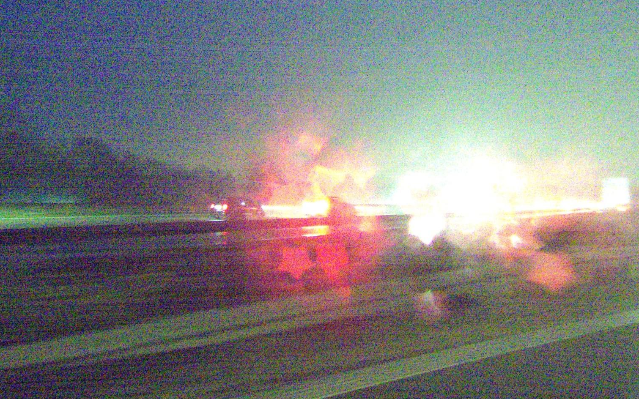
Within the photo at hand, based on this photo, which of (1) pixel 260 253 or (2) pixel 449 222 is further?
(2) pixel 449 222

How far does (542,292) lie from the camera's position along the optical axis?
6.12 m

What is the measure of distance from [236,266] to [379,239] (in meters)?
6.99

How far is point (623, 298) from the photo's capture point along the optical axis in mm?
5926

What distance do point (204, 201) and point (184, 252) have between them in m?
15.8

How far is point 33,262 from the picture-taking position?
832cm

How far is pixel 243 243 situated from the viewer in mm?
12555

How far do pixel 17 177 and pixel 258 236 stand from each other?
48.2 m

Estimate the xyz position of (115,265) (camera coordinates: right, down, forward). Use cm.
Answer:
(-410, 128, 849)

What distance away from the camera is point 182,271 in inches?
319

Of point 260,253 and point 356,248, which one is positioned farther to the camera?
point 356,248

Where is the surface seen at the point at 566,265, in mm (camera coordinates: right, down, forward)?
(3800, 969, 6306)

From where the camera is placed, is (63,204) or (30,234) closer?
(30,234)

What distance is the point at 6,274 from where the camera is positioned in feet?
24.6

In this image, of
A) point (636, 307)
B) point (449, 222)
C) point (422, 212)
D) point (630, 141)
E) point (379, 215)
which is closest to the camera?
point (636, 307)

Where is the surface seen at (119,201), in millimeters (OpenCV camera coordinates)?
(-13734, 122, 29002)

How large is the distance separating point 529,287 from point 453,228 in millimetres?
13933

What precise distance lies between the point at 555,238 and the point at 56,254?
16.3 m

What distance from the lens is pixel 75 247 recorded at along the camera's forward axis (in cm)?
1109

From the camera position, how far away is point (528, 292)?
6.27 m

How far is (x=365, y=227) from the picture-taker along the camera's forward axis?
1907cm

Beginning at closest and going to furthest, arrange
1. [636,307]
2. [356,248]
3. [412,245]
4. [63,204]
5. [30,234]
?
[636,307] → [30,234] → [356,248] → [412,245] → [63,204]

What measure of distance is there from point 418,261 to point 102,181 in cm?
5577
